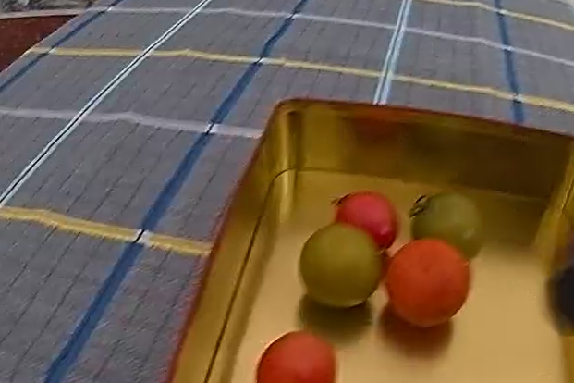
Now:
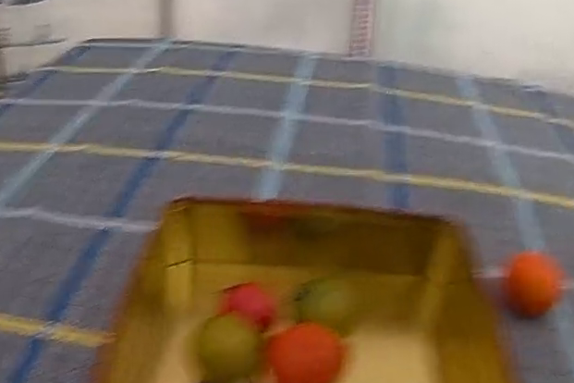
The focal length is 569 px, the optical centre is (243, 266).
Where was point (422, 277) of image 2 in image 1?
[546, 200]
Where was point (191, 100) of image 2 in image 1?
[294, 9]
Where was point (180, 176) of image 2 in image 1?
[286, 81]
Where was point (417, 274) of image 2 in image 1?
[540, 196]
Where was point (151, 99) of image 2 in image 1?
[250, 7]
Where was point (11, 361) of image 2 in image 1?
[100, 271]
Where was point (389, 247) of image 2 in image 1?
[512, 165]
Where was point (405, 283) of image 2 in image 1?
[528, 205]
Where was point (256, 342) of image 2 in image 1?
[374, 257]
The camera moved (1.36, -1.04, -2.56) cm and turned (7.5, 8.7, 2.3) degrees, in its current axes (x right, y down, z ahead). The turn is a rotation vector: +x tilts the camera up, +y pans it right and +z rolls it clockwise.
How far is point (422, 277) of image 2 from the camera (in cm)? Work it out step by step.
Same point in image 1: (546, 200)
Lens distortion: too large to triangulate
Depth by eye ≈ 34.8 cm
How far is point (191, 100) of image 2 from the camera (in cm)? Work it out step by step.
Same point in image 1: (294, 9)
Lens distortion: too large to triangulate
Depth by eye ≈ 58.3 cm
